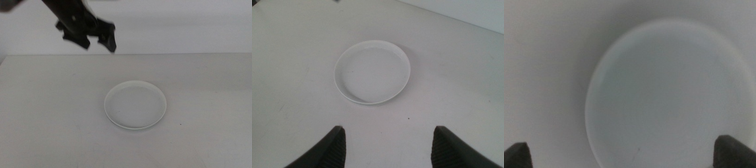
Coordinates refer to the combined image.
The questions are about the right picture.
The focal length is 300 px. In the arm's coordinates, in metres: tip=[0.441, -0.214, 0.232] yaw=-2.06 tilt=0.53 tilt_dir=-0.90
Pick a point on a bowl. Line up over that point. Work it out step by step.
Bowl: at (672, 109)
Spot straight below the gripper: (578, 138)
Offset right in the picture ≈ 0.104 m
Offset up in the picture ≈ 0.028 m
Picture right, in the arm's axes = (cos(yaw), sin(yaw)) = (cos(-2.06), sin(-2.06)) = (-0.470, -0.883)
Picture up, in the arm's axes = (-sin(yaw), cos(yaw)) = (0.883, -0.470)
Move = offset right * picture right + offset up * picture up = 0.104 * (-0.470, -0.883) + 0.028 * (0.883, -0.470) = (-0.024, -0.105) m
New position = tip + move = (0.441, -0.214) + (-0.024, -0.105) = (0.417, -0.319) m
Distance to move = sqrt((-0.024)^2 + (-0.105)^2) = 0.108 m
Already lined up (within 0.02 m)? 0.108 >= 0.02, so no
